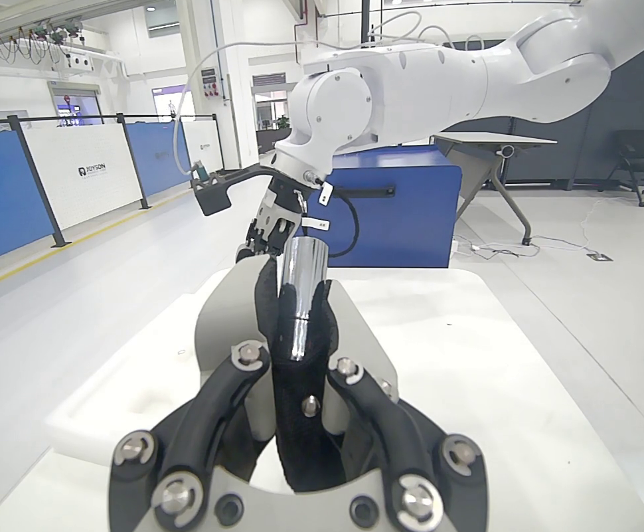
est. distance pixel 493,242 to the chrome cylinder at pixel 305,286 (meters):
2.74
foreground pick, pixel 510,349 vs the chrome cylinder at pixel 305,286:
chrome cylinder at pixel 305,286
front-most of pixel 513,233, pixel 107,236:
pixel 513,233
pixel 492,491 z distance from camera (meters):
0.27
